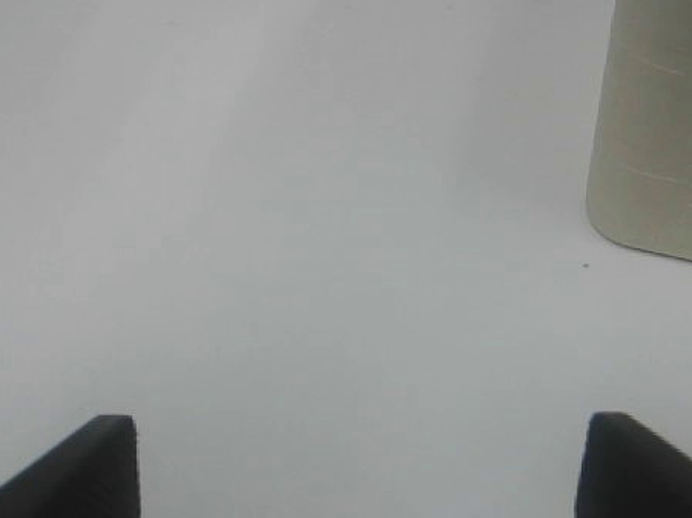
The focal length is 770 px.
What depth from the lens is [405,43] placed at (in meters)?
0.594

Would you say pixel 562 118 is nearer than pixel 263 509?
No

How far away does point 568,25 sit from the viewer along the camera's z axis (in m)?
0.598

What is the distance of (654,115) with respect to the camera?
369mm

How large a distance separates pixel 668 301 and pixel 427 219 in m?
0.145

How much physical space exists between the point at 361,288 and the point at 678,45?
204 millimetres

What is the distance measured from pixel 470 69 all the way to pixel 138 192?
0.834 ft

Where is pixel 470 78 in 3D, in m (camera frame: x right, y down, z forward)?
(0.091, -0.131, 0.561)

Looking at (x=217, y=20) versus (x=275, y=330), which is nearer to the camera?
(x=275, y=330)

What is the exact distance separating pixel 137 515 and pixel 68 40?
575 mm

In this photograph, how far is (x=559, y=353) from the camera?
0.405 metres

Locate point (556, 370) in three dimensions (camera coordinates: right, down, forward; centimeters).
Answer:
(11.0, 5.8, 39.8)

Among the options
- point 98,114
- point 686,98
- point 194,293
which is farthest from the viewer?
point 98,114

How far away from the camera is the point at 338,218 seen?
18.85 inches

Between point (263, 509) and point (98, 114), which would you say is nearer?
point (263, 509)

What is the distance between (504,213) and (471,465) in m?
0.169

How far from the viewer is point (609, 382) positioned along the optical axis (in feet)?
1.284

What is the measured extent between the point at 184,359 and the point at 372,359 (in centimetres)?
10.1

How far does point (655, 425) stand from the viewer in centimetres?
37.5

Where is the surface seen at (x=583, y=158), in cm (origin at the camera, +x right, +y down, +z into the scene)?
(15.5, -6.5, 50.0)

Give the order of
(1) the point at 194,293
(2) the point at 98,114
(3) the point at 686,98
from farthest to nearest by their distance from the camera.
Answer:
(2) the point at 98,114 > (1) the point at 194,293 > (3) the point at 686,98

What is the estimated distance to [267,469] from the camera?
37.2 cm

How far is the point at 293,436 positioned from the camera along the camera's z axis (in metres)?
0.383
